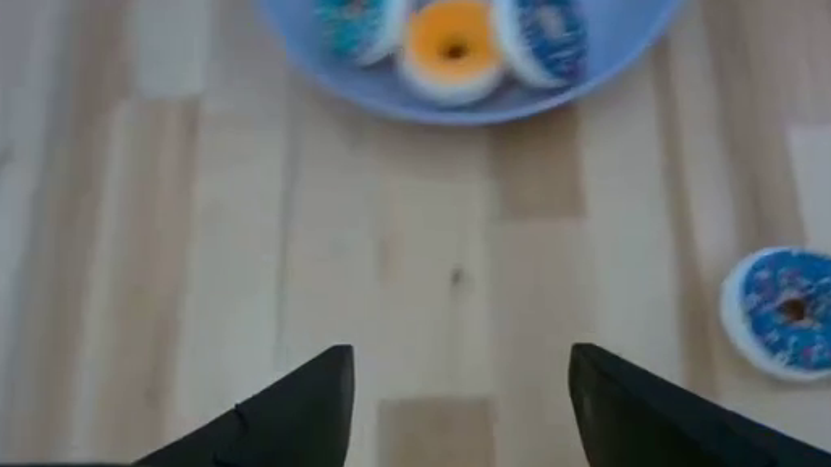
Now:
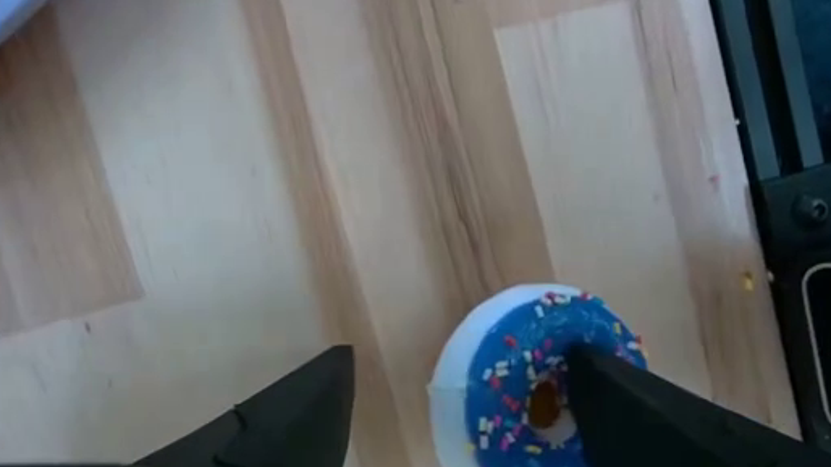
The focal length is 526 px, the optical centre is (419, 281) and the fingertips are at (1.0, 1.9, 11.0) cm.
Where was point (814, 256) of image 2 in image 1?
out of view
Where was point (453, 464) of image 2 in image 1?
[731, 325]
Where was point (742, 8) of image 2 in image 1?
out of view
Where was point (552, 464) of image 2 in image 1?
[801, 337]
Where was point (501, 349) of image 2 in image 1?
[765, 276]
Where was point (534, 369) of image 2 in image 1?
[787, 290]
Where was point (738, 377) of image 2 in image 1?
out of view
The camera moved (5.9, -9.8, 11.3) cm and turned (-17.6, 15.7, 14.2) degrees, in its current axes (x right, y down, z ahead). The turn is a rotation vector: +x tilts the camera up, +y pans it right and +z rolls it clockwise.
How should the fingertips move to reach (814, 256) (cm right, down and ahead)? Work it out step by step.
Match in image 1: out of view, so can't triangulate
Depth ≈ 11.2 cm
Right of the camera = (x − centre x) × depth / focal length = (814 − 419) × 11.2 / 526 = 8.4 cm
Down from the camera = (y − centre y) × depth / focal length = (256 − 281) × 11.2 / 526 = -0.5 cm
From the fingertips = (right, down, depth) − fingertips = (8.4, -0.5, 11.2) − (1.0, 1.9, 11.0) = (7.4, -2.4, 0.2) cm
Would closing now pinch that exact spot? no
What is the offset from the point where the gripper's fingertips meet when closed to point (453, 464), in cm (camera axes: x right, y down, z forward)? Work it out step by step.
Match in image 1: (731, 325)
Lens distortion: small
With the camera's turn undone = (731, 325) rotated by (17.6, -15.7, -14.2) degrees = (550, 110)
Shift in y = 110 − 464 = -354 px
Pixels from centre = 110 − 281 = -171 px
Depth = (focal length × move down − pixels from centre × move ahead) / shift = (526 × (-9.8) − (-171) × 11.3) / (-354) = (-5154.8 − (-1932.3)) / (-354) = -3222.5 / (-354) = 9.1 cm
Right of the camera = (x − centre x) × depth / focal length = (453 − 419) × 9.1 / 526 = 0.6 cm
Down from the camera = (y − centre y) × depth / focal length = (464 − 281) × 9.1 / 526 = 3.2 cm
From the fingertips = (right, down, depth) − fingertips = (0.6, 3.2, 9.1) − (1.0, 1.9, 11.0) = (-0.4, 1.3, -1.9) cm
Would closing now pinch that exact spot? yes
